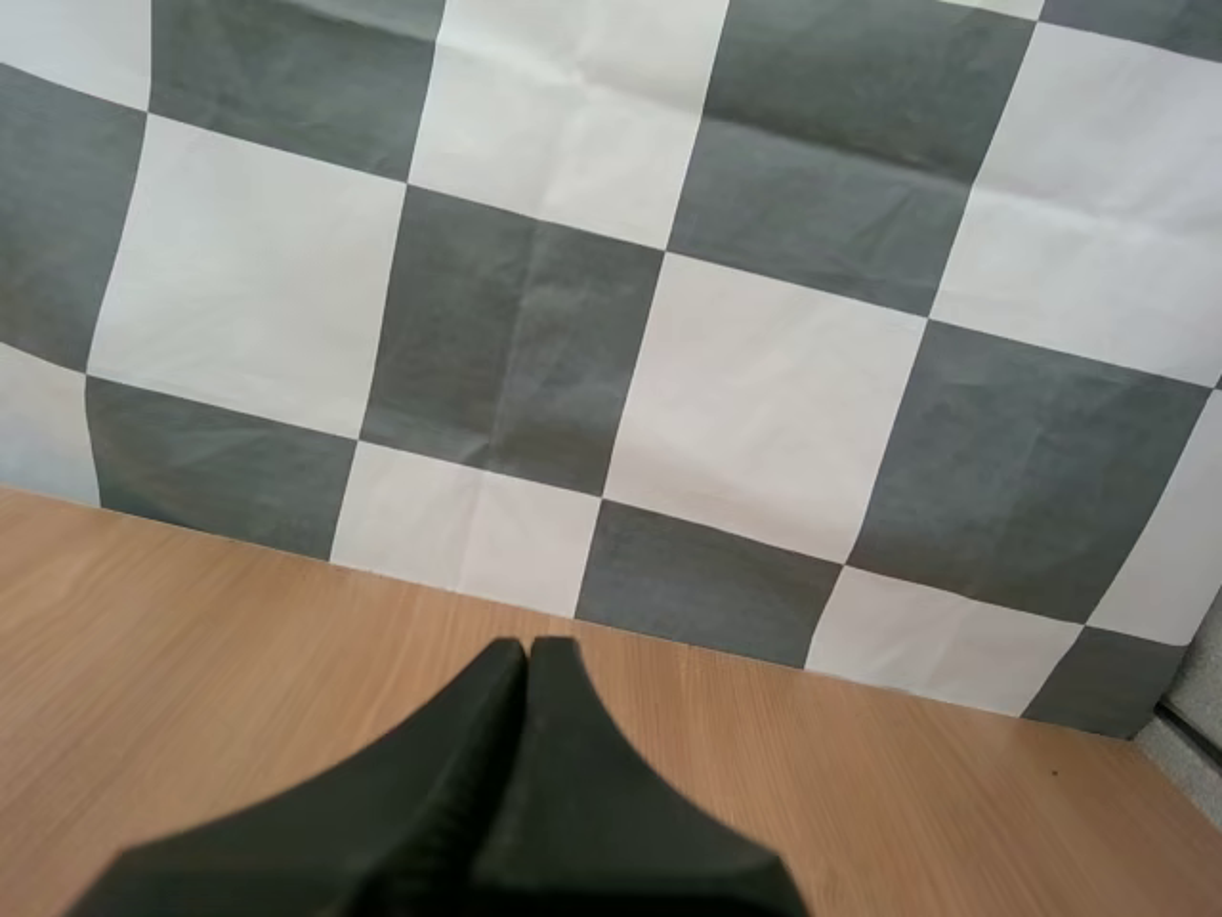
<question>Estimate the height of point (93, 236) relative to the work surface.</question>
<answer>Measured up from the work surface, point (93, 236) is at 15.4 centimetres.</answer>
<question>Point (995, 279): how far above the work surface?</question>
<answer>Measured up from the work surface, point (995, 279) is at 26.7 centimetres.</answer>
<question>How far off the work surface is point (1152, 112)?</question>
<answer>Relative to the work surface, the height of point (1152, 112) is 36.9 centimetres.</answer>
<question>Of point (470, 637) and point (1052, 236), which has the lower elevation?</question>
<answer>The one that's lower is point (470, 637).</answer>
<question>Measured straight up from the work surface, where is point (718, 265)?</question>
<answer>Measured up from the work surface, point (718, 265) is at 23.2 centimetres.</answer>
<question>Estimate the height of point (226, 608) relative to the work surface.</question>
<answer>Point (226, 608) is 0.0 centimetres above the work surface.</answer>
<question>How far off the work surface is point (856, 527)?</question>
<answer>Point (856, 527) is 10.6 centimetres above the work surface.</answer>
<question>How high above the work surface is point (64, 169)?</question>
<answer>Point (64, 169) is 18.6 centimetres above the work surface.</answer>
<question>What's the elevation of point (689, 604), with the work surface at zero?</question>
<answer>Relative to the work surface, the height of point (689, 604) is 2.7 centimetres.</answer>
